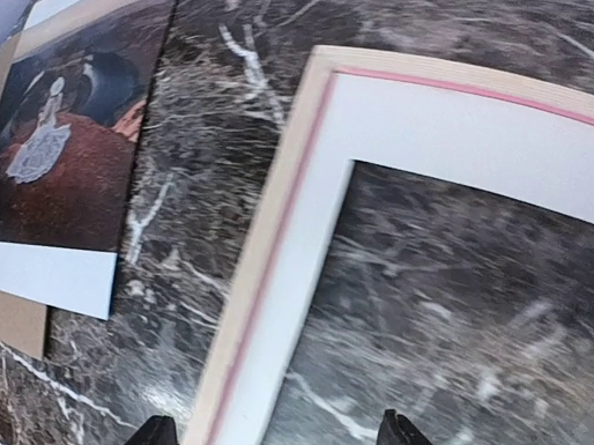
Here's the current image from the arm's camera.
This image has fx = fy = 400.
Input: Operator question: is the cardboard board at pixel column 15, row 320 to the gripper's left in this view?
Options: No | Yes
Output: Yes
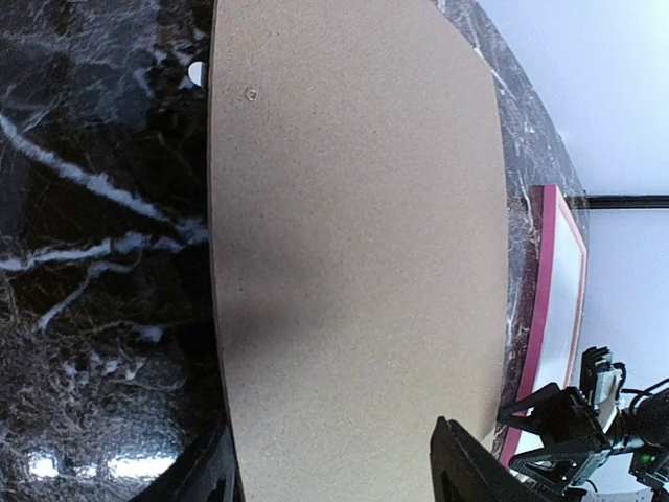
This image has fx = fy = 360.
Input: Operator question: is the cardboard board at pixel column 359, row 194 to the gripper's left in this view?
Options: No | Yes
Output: No
